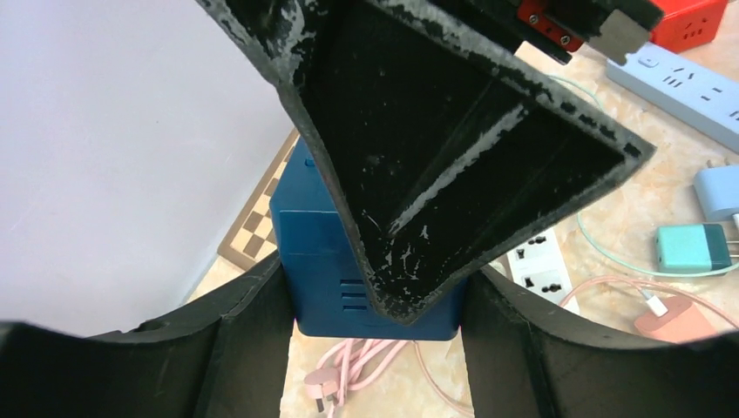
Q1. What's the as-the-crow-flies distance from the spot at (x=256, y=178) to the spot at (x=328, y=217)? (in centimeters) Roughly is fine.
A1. 58

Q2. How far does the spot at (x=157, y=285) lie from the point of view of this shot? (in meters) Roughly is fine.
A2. 0.58

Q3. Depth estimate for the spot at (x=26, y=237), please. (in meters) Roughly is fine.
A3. 0.45

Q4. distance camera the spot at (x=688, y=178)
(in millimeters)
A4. 366

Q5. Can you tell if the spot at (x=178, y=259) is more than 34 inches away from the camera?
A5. no

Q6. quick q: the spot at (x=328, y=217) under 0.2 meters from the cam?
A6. yes

